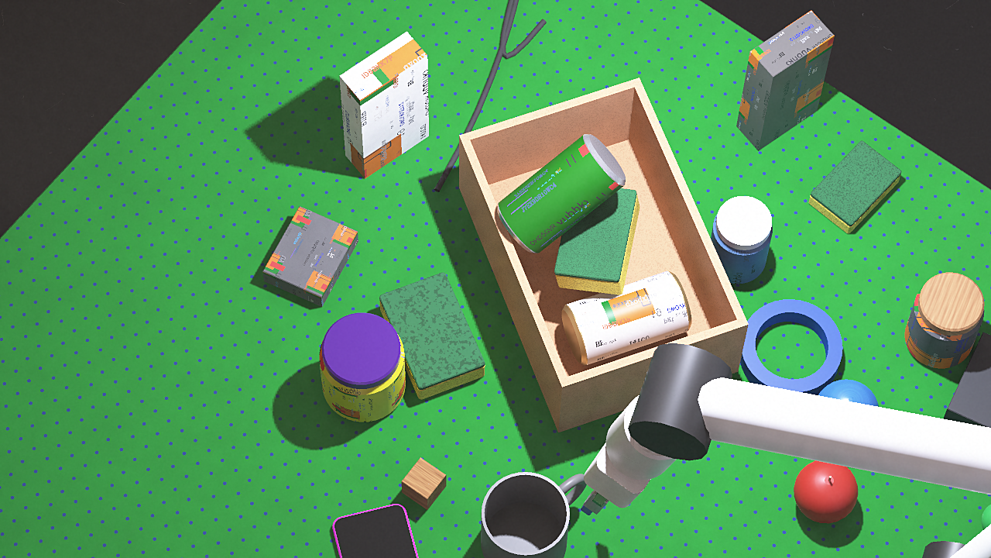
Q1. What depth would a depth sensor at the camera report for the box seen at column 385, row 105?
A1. The camera is 3.01 m from the box seen at column 385, row 105.

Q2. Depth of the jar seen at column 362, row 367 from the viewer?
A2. The camera is 2.92 m from the jar seen at column 362, row 367.

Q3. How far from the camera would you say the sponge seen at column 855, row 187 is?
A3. Looks like 3.09 m.

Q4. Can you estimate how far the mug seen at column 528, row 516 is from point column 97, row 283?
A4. About 0.52 m.

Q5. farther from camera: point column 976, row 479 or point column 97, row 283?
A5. The more distant is point column 97, row 283.

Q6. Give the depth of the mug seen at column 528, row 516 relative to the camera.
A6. About 2.95 m.

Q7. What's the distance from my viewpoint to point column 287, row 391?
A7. 3.01 m or so.

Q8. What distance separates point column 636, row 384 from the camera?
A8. Estimated at 2.95 m.

